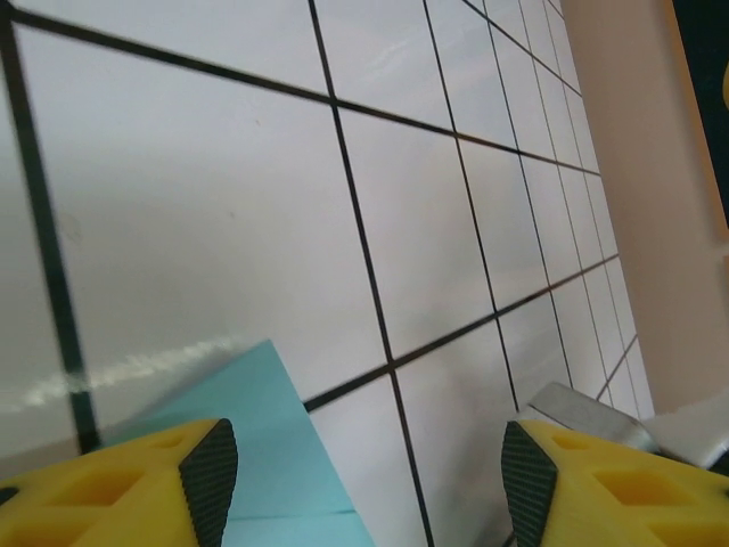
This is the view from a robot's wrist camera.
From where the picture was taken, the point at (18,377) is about 3 inches away.
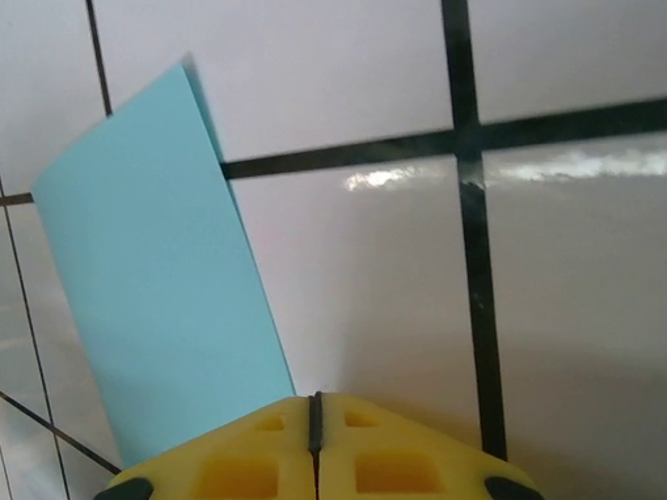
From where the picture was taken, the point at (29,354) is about 9 inches away.
